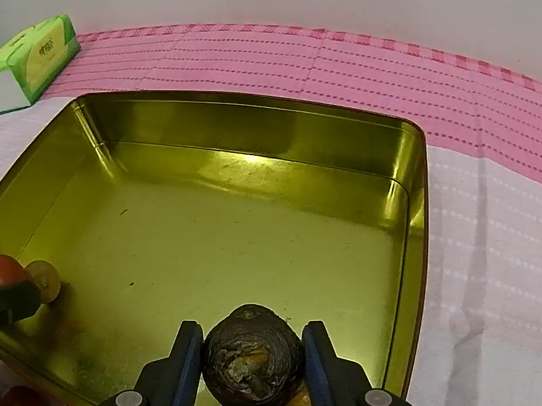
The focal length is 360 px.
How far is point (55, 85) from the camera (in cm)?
35.6
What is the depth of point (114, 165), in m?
0.250
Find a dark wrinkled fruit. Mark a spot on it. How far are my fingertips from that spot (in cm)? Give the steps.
Where the fingertips would meet: at (252, 338), depth ≈ 12.9 cm
Dark wrinkled fruit: at (254, 358), depth ≈ 10.8 cm
Forward = object depth - fingertip depth = 10.8 - 12.9 = -2.1 cm
Right of the fingertips ≈ 0.0 cm
Down from the fingertips ≈ 0.0 cm
Distance = √(forward² + right² + down²) = √((-2.1)² + 0.0² + 0.0²) = 2.1 cm
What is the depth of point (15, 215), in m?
0.202
